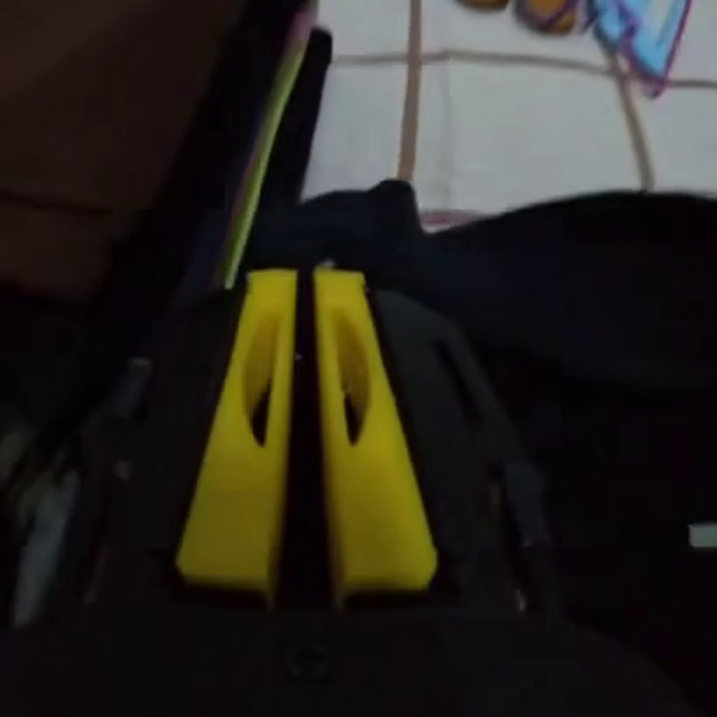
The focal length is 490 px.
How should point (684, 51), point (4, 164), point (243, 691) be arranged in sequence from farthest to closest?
point (684, 51) → point (4, 164) → point (243, 691)

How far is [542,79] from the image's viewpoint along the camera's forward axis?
425 millimetres

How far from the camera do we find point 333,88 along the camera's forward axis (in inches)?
17.99

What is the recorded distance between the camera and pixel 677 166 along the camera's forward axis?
38.1cm

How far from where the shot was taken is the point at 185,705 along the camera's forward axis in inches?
1.85

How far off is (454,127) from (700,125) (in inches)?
9.88

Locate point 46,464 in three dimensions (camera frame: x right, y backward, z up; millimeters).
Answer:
(-145, -203, -55)

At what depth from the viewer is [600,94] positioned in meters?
0.411

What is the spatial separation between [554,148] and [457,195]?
105 mm

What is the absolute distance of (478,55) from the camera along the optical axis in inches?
17.47

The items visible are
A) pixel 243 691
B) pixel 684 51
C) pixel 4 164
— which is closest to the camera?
pixel 243 691

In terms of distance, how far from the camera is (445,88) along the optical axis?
0.438 meters

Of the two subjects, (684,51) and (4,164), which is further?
(684,51)

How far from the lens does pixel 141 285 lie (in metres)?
0.207

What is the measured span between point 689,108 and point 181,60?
1.551 ft

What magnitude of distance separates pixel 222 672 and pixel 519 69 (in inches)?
20.88

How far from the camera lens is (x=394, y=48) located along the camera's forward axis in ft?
1.517

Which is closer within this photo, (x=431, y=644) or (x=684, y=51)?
(x=431, y=644)

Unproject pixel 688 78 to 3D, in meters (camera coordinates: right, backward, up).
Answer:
(0.357, -0.402, 0.270)

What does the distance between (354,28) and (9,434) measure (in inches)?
20.73

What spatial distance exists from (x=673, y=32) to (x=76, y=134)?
0.593 m

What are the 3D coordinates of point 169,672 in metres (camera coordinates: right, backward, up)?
(-0.020, -0.049, -0.037)
